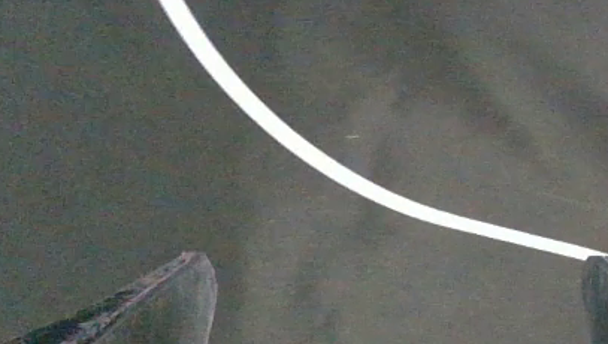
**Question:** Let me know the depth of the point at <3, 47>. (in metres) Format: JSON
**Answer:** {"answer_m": 0.222}

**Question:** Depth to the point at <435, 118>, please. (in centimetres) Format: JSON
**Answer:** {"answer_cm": 21.3}

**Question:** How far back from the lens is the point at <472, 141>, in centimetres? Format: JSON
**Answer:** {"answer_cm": 21.3}

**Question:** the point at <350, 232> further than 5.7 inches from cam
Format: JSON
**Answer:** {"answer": true}

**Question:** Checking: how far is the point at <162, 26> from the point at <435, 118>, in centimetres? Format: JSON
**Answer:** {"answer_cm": 9.4}

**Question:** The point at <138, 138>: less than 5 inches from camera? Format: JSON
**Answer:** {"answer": false}

